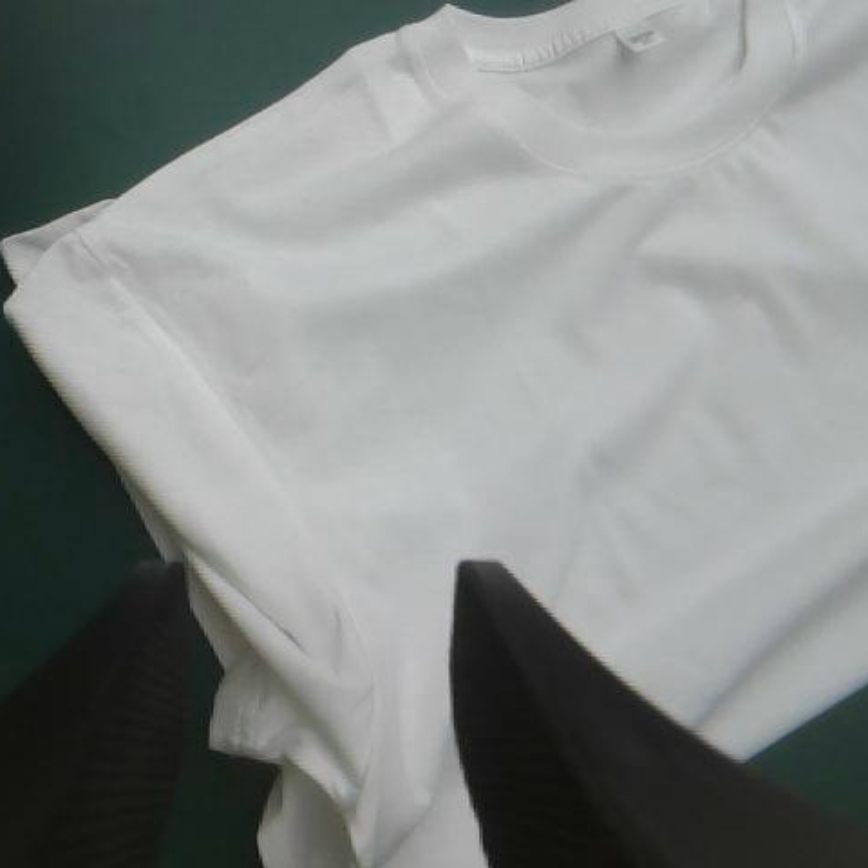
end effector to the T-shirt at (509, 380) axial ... 219 mm
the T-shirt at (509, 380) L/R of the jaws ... right
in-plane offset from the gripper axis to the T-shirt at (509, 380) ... right 73 mm, then down 46 mm
